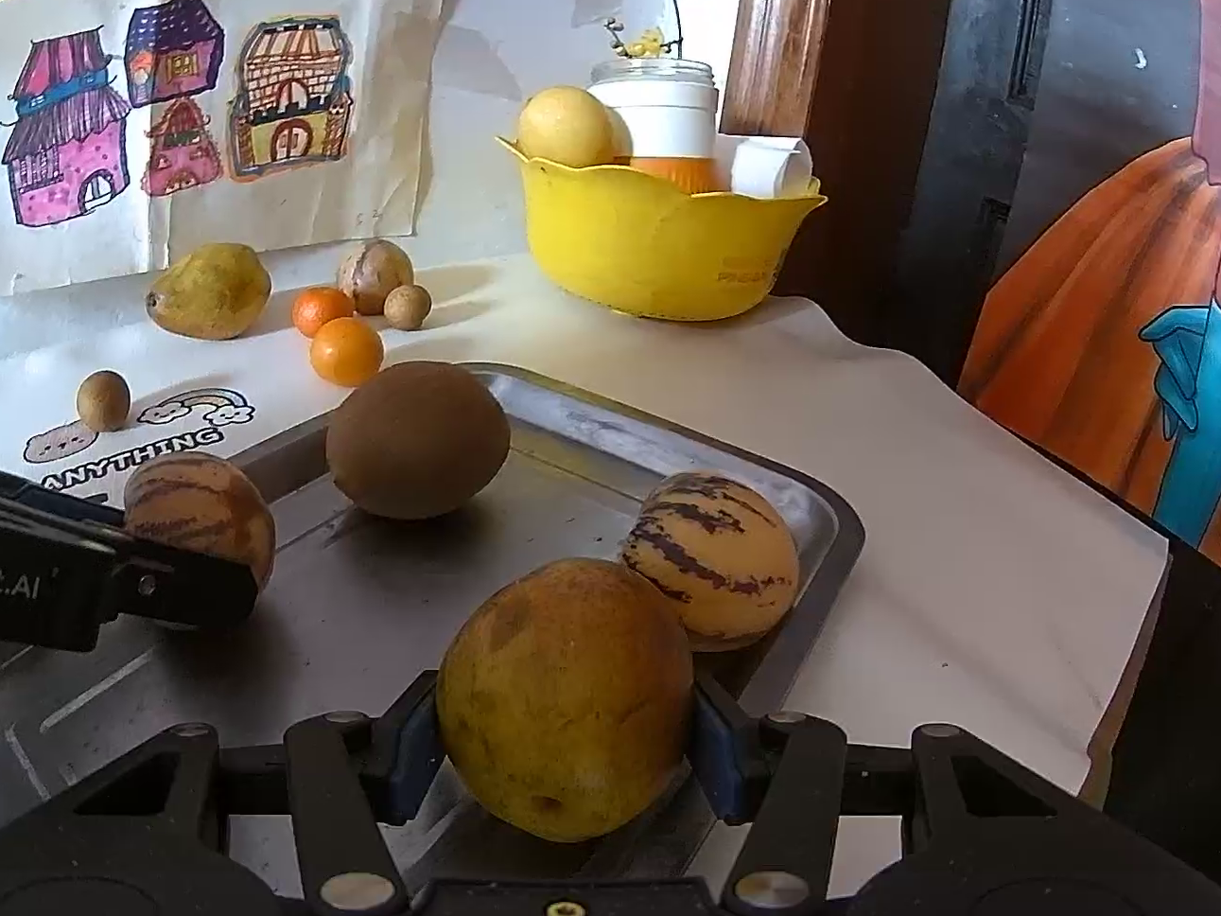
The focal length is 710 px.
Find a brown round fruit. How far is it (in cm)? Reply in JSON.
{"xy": [418, 439], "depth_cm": 23.0}
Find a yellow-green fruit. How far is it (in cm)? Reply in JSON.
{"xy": [566, 686], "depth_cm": 11.1}
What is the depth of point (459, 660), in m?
0.122
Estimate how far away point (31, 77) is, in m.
0.246
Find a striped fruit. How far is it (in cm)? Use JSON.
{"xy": [707, 541], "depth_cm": 18.2}
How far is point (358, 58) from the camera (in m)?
0.368
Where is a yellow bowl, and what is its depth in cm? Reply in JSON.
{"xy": [613, 234], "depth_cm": 38.5}
